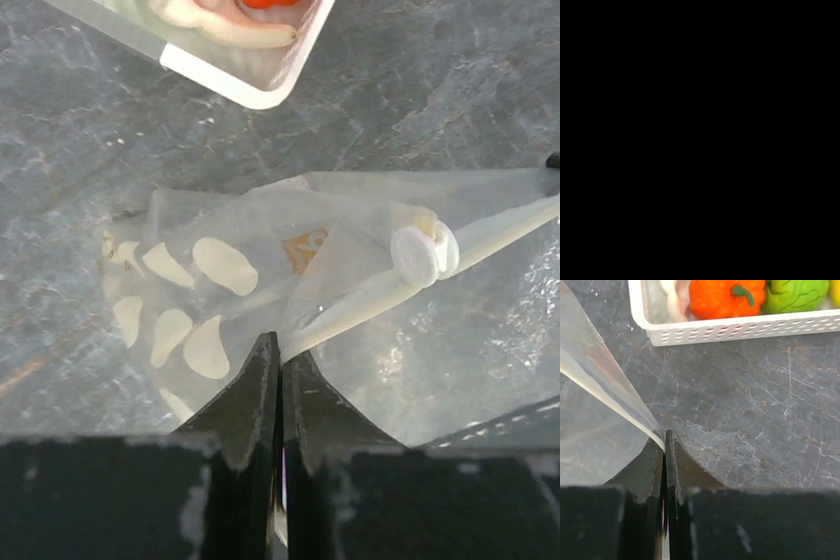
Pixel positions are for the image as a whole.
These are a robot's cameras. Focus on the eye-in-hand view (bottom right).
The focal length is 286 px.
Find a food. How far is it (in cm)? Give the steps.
Pixel: (727, 283)
Edge pixels: (690, 284), (765, 284)
Apparent size = 765 − 690 = 75 px
Physical size ≈ 7.6 cm
Depth = focal length × physical size ÷ apparent size = 286 × 7.6 ÷ 75 = 29.0 cm
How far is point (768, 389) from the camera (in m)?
0.334
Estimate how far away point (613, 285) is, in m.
0.342
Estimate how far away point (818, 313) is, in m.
0.256
